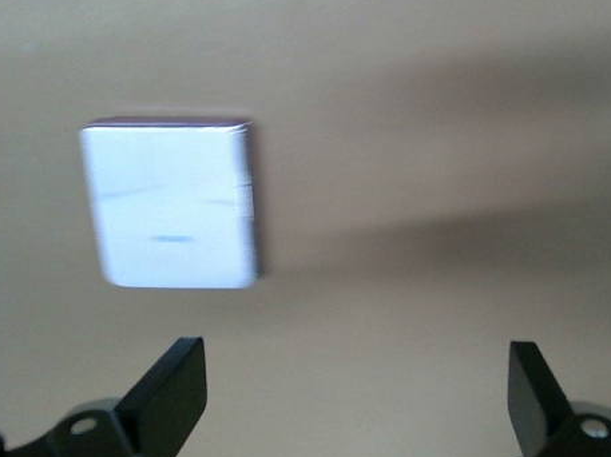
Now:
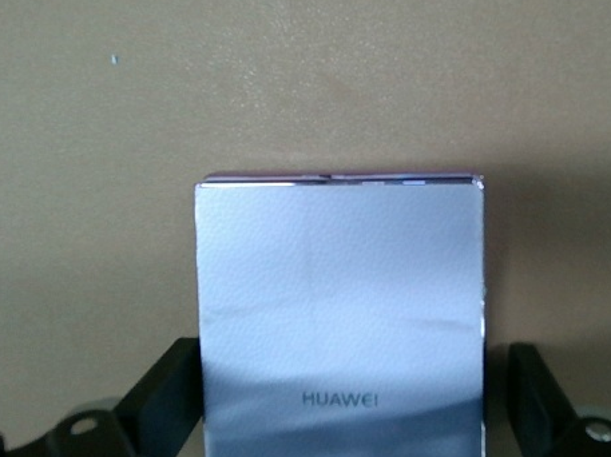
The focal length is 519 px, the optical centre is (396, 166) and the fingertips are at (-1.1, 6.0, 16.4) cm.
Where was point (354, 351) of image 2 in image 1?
[176, 215]
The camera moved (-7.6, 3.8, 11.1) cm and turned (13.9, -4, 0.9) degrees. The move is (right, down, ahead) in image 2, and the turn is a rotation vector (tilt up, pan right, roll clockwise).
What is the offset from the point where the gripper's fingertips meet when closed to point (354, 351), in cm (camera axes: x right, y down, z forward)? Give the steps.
Match in image 1: (176, 215)
Lens distortion: small
Without the rotation = (176, 215) rotated by (-13.9, 4, -0.9) degrees = (209, 348)
Parallax in x = 209 - 354 = -145 px
Pixels from centre = 209 - 396 = -187 px
Depth = (focal length × move right - pixels from centre × move ahead) / parallax = (519 × (-7.6) - (-187) × 11.1) / (-145) = (-3944.4 - (-2075.7)) / (-145) = -1868.7 / (-145) = 12.9 cm
Right of the camera = (x - centre x) × depth / focal length = (354 - 396) × 12.9 / 519 = -1.0 cm
Down from the camera = (y - centre y) × depth / focal length = (351 - 166) × 12.9 / 519 = 4.6 cm
Offset = (right, down, depth) - fingertips = (-1.0, 4.6, 12.9) - (-1.1, 6.0, 16.4) = (0.1, -1.4, -3.5) cm
Between the fingers? maybe
